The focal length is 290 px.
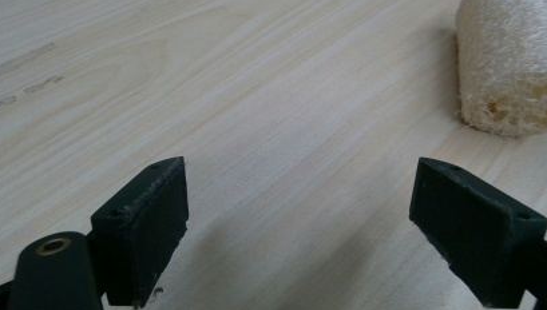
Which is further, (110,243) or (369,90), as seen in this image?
(369,90)

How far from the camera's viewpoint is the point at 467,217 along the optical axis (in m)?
0.072

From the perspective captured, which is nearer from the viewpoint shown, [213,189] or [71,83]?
[213,189]

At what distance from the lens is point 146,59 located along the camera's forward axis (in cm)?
16.2

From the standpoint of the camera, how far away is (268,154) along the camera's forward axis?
0.445ft

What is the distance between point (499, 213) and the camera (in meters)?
0.063

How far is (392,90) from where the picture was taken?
157 millimetres

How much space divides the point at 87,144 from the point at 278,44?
0.373 feet

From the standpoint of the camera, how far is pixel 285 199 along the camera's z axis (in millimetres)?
126

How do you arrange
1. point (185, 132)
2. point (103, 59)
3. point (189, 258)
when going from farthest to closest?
point (103, 59), point (185, 132), point (189, 258)

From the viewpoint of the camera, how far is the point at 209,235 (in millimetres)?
117

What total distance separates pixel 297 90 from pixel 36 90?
13.5 centimetres

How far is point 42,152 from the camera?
0.132m

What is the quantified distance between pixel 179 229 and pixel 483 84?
0.435 ft

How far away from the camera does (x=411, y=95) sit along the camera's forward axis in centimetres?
15.5

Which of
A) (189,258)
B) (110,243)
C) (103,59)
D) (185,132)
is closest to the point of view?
(110,243)

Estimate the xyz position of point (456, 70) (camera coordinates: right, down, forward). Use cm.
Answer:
(10.5, -4.9, 16.6)

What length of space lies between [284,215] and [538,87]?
4.37 inches

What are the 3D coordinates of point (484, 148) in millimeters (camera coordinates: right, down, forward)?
(104, -3, 141)

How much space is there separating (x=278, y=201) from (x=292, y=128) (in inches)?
1.48

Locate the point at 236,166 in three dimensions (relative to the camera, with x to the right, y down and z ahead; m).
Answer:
(-0.017, 0.005, 0.132)

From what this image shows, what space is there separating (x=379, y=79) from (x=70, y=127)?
6.31 inches

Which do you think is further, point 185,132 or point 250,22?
point 250,22
